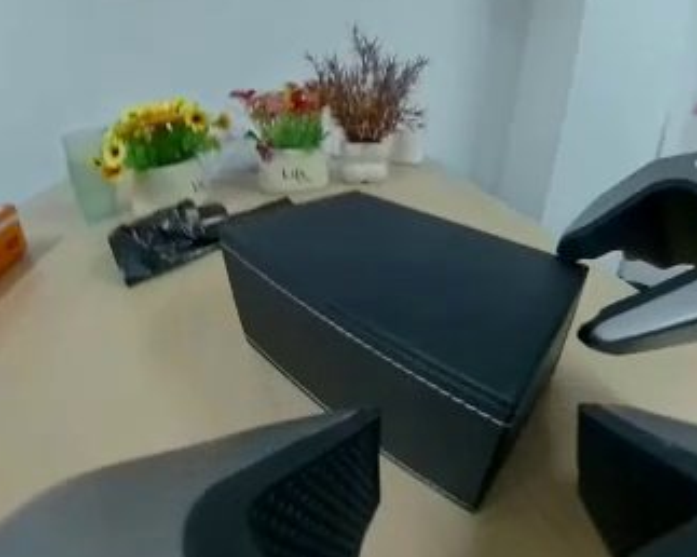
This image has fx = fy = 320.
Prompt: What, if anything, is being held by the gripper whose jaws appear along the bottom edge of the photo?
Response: Nothing

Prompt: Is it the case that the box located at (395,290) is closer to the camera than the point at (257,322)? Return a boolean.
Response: true

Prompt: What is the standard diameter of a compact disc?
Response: A standard compact disc is 12 centimetres in diameter.

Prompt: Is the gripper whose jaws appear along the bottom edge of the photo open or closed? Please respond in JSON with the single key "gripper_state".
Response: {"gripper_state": "open"}

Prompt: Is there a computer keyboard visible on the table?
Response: No

